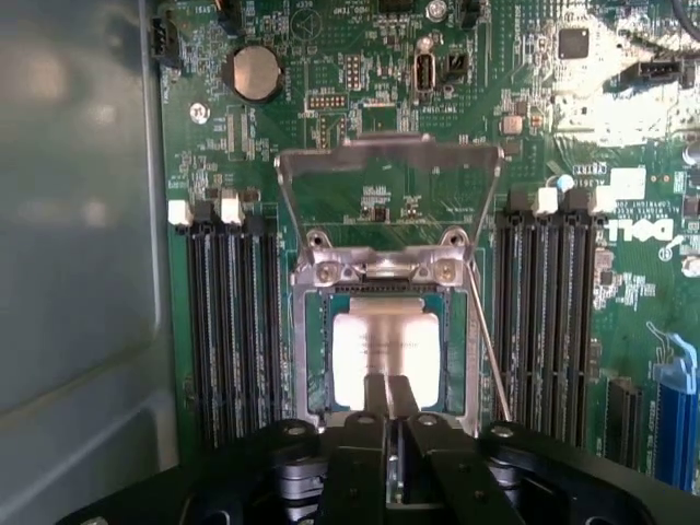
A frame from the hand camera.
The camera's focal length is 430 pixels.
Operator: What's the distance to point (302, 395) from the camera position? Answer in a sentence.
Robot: In this image, the depth of point (302, 395) is roughly 180 mm.
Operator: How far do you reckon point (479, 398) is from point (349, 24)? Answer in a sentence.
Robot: The estimated distance from point (349, 24) to point (479, 398) is 157 mm.
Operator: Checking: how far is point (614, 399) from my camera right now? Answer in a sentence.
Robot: Along the camera's viewing axis, point (614, 399) is 171 mm out.
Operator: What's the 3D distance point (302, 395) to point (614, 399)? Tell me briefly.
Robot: Straight-line distance, point (302, 395) to point (614, 399): 126 mm.
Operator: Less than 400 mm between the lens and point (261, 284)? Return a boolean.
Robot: True
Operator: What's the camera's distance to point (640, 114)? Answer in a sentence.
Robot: Point (640, 114) is at a depth of 162 mm.
